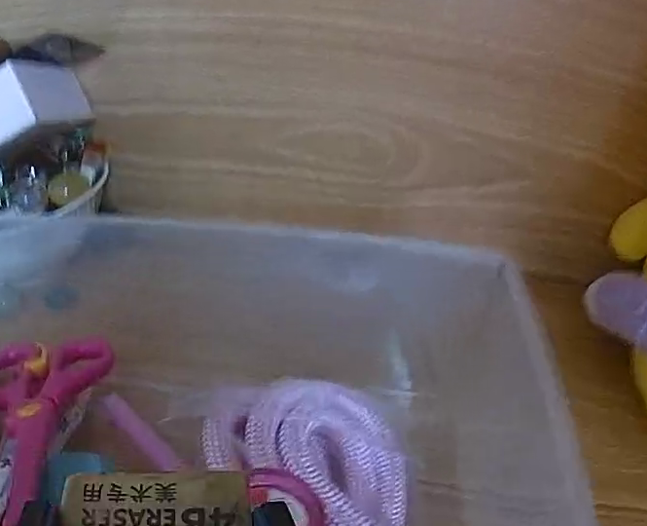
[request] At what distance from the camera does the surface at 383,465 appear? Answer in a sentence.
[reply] The z-distance from the camera to the surface at 383,465 is 19.6 centimeters.
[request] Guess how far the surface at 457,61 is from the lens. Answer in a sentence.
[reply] From the viewpoint of this photo, the surface at 457,61 is 29.5 centimeters away.
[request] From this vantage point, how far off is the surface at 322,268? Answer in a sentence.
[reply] In this image, the depth of the surface at 322,268 is roughly 22.4 centimeters.
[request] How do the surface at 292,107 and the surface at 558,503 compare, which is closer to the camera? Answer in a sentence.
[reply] Checking the surface at 292,107 against the surface at 558,503, the one with less depth is the surface at 558,503.
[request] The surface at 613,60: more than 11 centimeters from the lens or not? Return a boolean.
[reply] true
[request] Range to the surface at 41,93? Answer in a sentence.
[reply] The camera sees the surface at 41,93 at a depth of 26.1 centimeters.
